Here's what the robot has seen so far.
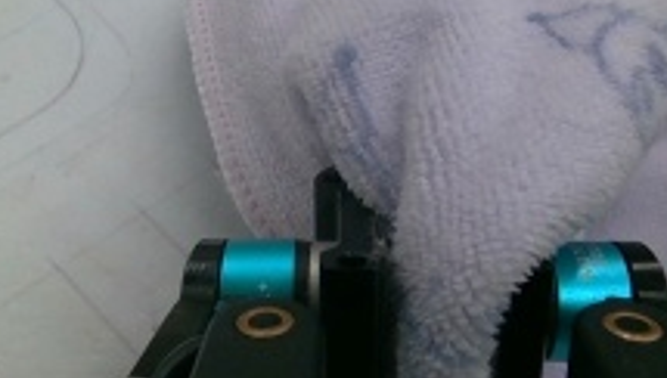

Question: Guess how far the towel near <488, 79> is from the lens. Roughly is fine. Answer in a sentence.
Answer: The towel near <488, 79> sits 4 inches from the camera.

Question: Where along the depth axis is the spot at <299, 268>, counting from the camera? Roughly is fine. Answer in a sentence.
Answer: The camera is separated from the spot at <299, 268> by 3 inches.

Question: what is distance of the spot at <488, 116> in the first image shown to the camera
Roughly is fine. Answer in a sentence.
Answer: The spot at <488, 116> in the first image shown sits 4 inches from the camera.

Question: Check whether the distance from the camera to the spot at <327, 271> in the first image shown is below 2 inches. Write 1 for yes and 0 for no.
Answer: 0

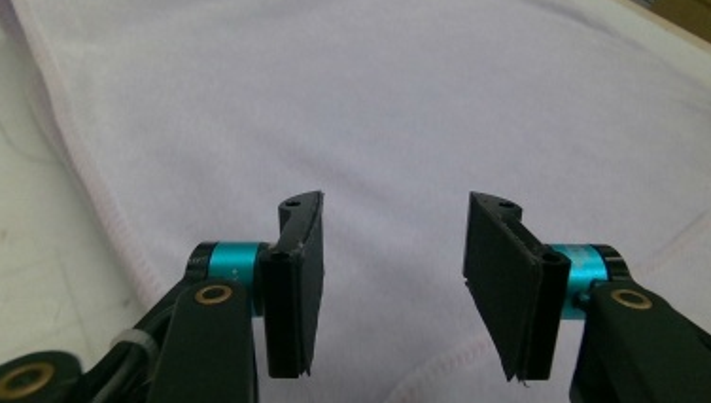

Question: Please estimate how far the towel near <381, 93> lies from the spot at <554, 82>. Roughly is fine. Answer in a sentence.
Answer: Taking depth into account, the towel near <381, 93> and the spot at <554, 82> are 5 inches apart.

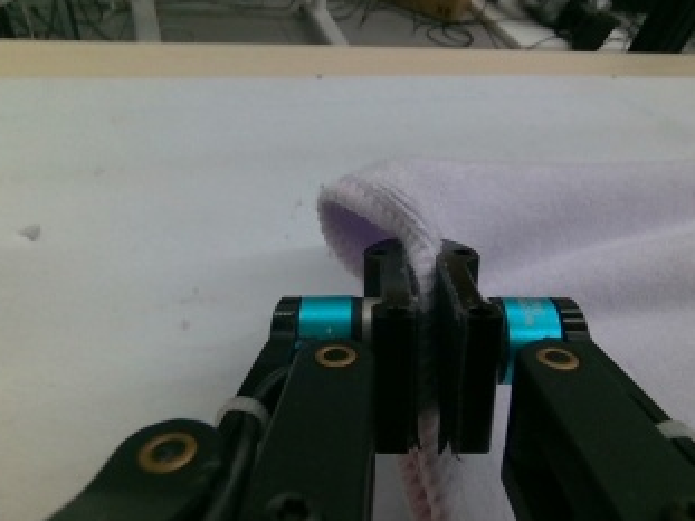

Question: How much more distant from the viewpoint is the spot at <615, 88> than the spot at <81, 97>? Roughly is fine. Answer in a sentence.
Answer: Depth-wise, the spot at <615, 88> exceeds the spot at <81, 97> by 4 inches.

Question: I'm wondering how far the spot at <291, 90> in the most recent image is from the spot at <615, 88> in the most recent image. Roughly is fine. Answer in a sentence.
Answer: Between the spot at <615, 88> in the most recent image and the spot at <291, 90> in the most recent image, the distance is 8 inches.

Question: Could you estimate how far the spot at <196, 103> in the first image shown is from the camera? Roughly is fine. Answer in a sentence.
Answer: The spot at <196, 103> in the first image shown is at a depth of 6 inches.

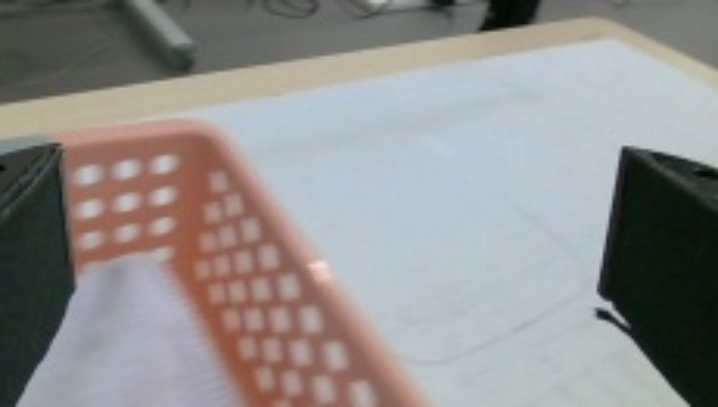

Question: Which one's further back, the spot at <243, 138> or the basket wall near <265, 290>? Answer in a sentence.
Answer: Between the spot at <243, 138> and the basket wall near <265, 290>, the more distant from the lens is the spot at <243, 138>.

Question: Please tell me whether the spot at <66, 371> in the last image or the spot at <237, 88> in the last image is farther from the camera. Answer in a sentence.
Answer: Of the spot at <66, 371> in the last image and the spot at <237, 88> in the last image, the one farther from the camera is the spot at <237, 88> in the last image.

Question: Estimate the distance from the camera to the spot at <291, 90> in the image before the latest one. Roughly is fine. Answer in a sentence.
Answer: From the lens, the spot at <291, 90> in the image before the latest one is about 9 inches away.

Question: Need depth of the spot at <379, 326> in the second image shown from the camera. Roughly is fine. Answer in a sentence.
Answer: In camera coordinates, the spot at <379, 326> in the second image shown has a depth of 5 inches.

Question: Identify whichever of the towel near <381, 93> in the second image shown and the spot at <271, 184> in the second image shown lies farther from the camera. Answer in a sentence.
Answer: Between the towel near <381, 93> in the second image shown and the spot at <271, 184> in the second image shown, the one lying at greater depth is the towel near <381, 93> in the second image shown.

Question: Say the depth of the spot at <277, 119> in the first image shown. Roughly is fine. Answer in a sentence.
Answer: From the lens, the spot at <277, 119> in the first image shown is about 5 inches away.

